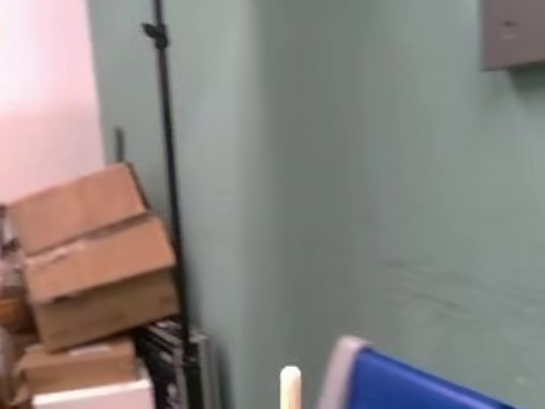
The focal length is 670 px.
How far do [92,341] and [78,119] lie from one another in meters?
1.100

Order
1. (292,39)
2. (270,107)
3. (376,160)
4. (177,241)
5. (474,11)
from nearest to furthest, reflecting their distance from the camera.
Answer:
(474,11) < (376,160) < (177,241) < (292,39) < (270,107)

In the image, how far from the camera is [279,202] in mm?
1407

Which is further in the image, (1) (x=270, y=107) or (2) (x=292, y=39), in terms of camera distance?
(1) (x=270, y=107)

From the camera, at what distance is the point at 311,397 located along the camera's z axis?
1.392 metres

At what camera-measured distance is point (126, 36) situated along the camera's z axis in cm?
223.8

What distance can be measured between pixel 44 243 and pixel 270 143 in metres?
0.738

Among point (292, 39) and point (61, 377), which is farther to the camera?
point (61, 377)

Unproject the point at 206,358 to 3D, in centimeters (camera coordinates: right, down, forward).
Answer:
(-17.6, 40.9, 174.4)

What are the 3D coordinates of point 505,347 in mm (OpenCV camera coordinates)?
(310, 191, 892)

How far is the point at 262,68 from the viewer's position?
1405 mm

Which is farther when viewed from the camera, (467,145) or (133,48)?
(133,48)

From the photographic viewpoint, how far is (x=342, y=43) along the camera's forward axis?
1.146 m

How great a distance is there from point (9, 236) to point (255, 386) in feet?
2.729

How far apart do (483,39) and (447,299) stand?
1.225 feet

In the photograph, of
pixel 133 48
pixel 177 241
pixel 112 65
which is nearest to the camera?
pixel 177 241

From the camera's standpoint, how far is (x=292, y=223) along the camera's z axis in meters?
1.372

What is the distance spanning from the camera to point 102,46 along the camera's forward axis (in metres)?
2.507

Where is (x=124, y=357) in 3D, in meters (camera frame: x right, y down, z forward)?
(-0.398, 0.412, 1.767)

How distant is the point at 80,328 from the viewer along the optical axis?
1830mm

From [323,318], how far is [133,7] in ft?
4.244

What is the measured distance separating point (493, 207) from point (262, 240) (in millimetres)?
696

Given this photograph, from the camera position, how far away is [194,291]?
1.936 m
